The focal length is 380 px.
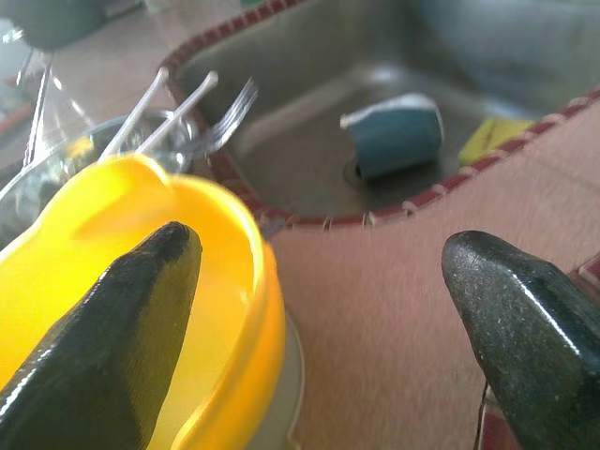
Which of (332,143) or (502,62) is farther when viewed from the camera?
(332,143)

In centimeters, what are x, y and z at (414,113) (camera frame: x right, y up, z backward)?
(12.1, 11.0, -39.0)

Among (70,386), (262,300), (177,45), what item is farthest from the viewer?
(177,45)

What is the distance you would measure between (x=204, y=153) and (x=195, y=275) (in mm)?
133

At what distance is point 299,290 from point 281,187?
1.016 ft

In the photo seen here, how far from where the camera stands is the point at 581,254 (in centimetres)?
14.8

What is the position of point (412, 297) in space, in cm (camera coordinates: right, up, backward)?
(4.6, -3.2, -15.3)

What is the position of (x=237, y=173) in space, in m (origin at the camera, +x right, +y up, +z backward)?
(-0.042, 0.032, -0.264)

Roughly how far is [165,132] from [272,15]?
31.5cm

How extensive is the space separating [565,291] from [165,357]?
3.02 inches

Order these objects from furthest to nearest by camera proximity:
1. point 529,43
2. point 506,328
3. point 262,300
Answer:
1. point 529,43
2. point 262,300
3. point 506,328

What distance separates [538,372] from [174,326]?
7.0cm

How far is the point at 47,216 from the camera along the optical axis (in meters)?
0.14

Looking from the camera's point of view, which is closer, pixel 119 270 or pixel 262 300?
pixel 119 270

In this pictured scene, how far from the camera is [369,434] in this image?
124 millimetres

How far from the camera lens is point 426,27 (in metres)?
0.47

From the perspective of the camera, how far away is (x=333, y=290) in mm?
165

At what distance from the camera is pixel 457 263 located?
9.4 cm

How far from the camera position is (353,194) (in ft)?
1.41

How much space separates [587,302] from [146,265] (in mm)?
80

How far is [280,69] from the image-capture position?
0.52 meters

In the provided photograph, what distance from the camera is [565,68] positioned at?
331 millimetres

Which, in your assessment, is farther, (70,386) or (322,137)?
(322,137)
